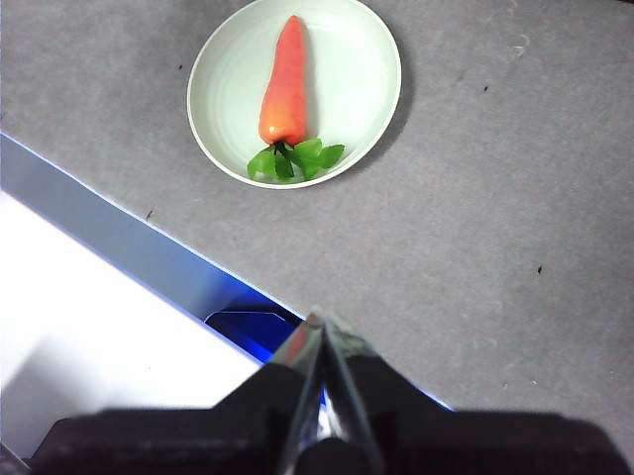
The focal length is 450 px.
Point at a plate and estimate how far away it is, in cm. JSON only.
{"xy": [353, 61], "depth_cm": 42.3}
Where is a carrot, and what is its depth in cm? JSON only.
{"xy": [282, 114], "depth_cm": 38.2}
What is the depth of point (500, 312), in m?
0.348
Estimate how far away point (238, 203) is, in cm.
41.1
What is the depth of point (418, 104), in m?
0.402
